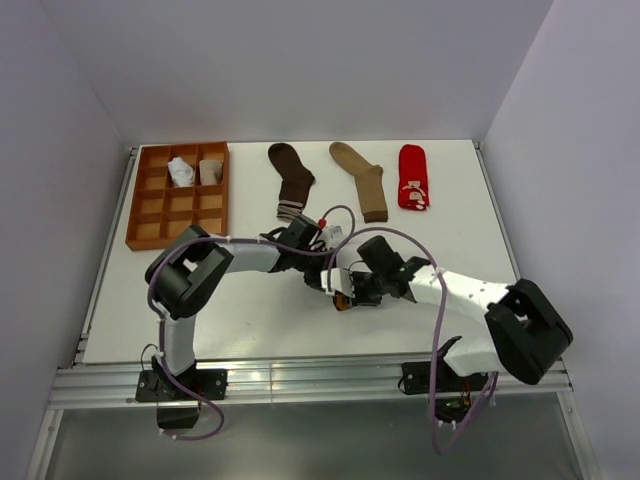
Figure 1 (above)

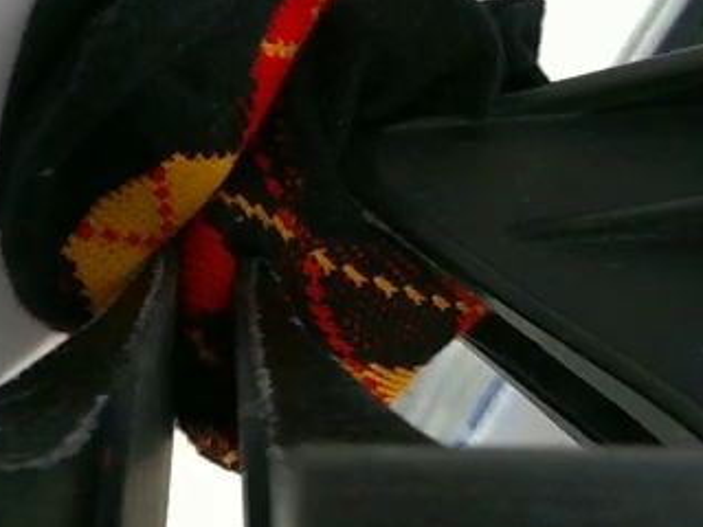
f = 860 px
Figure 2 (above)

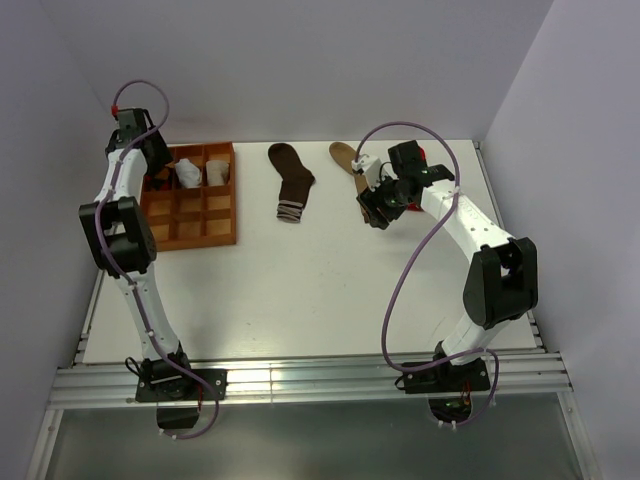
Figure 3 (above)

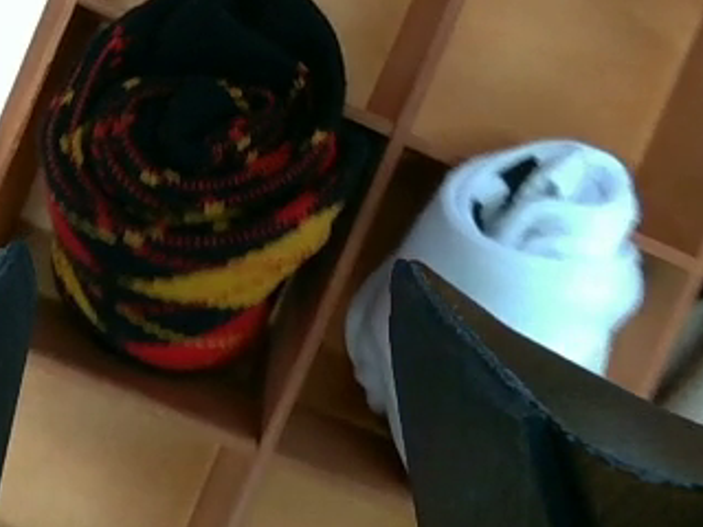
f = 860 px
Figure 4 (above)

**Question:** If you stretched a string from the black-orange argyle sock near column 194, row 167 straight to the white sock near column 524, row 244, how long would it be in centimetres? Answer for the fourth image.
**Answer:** around 7.0 centimeters

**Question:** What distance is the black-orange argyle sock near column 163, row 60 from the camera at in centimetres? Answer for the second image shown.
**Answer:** around 11.6 centimeters

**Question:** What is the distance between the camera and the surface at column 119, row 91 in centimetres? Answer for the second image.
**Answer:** around 11.4 centimeters

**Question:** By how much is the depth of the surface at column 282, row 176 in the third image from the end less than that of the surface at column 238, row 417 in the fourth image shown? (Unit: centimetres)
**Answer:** 7.8 centimeters

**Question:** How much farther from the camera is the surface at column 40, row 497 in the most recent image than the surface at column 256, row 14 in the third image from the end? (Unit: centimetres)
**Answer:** 12.8 centimeters

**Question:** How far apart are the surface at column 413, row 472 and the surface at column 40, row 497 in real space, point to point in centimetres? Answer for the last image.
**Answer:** around 15.7 centimeters

